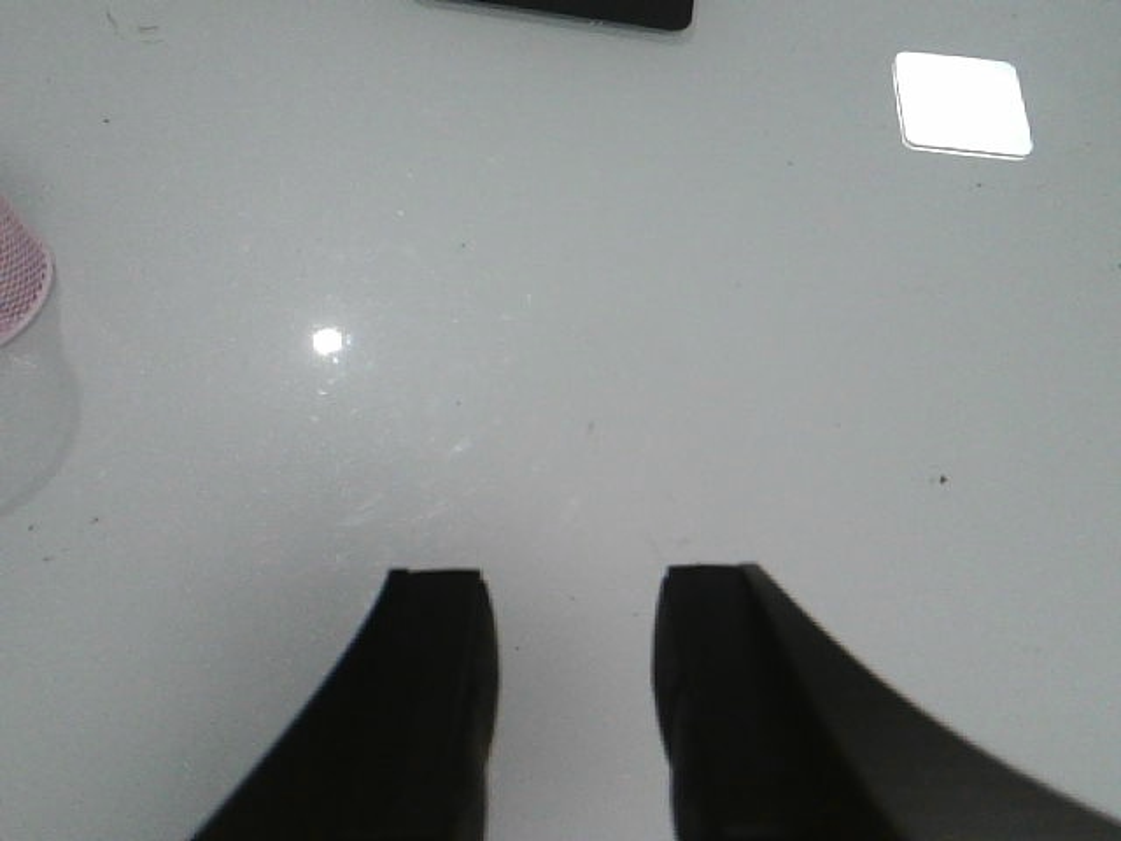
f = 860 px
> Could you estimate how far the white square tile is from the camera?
476 mm
